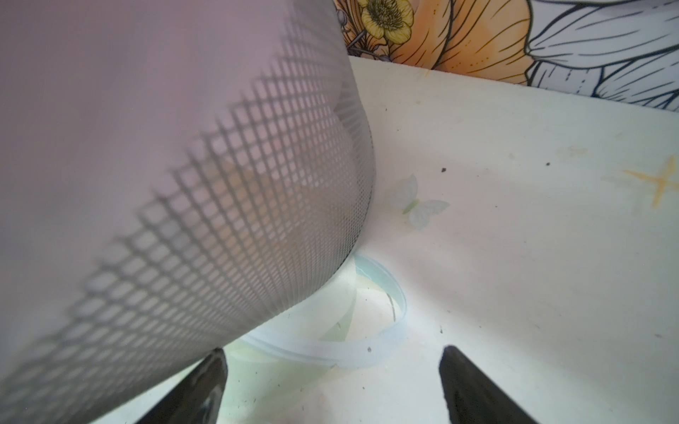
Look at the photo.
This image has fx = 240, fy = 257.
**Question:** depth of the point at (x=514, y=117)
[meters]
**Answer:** 0.186

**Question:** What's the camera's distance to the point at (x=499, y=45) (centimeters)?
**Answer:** 19.0

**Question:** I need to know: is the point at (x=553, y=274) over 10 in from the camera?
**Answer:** no

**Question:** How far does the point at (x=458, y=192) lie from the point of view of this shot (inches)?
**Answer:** 7.1

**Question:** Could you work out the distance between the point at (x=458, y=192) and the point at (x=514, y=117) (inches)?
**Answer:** 2.9

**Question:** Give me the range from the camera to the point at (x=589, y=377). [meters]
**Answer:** 0.127

